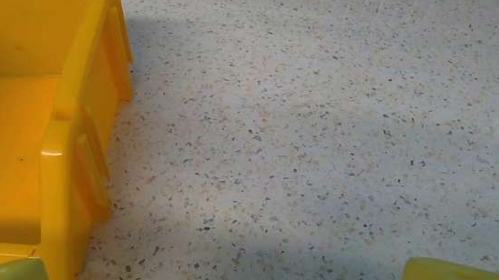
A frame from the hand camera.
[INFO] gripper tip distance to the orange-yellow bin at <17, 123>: 7.6 in
